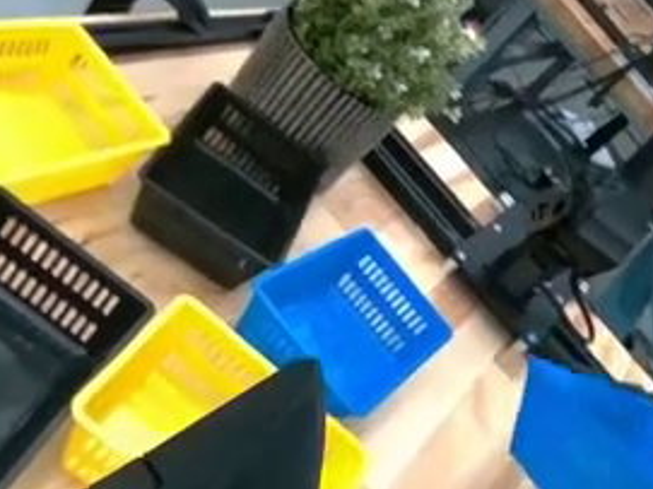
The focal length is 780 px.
(1) Of the surface at (51, 454) and the surface at (203, 44), which sits deeper in the scene?
Solution: the surface at (203, 44)
(2) What's the distance to the surface at (181, 10) from the camera position?
Solution: 73.2 centimetres
(3) whats closer to the camera the surface at (54, 338) or the surface at (521, 374)
Solution: the surface at (54, 338)
(4) Tell me how far into the scene the surface at (37, 249) sits, measured from the camera.
Solution: 45.8 centimetres
(5) depth of the surface at (136, 254)
Solution: 55.1 centimetres
(6) what's the real distance the surface at (37, 249) to the surface at (203, 44)
Solution: 35.9 centimetres
